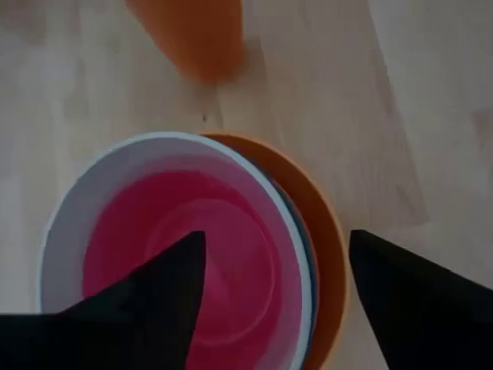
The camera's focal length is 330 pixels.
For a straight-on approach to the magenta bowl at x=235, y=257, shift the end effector 1.7 centimeters to the left and 6.0 centimeters down.
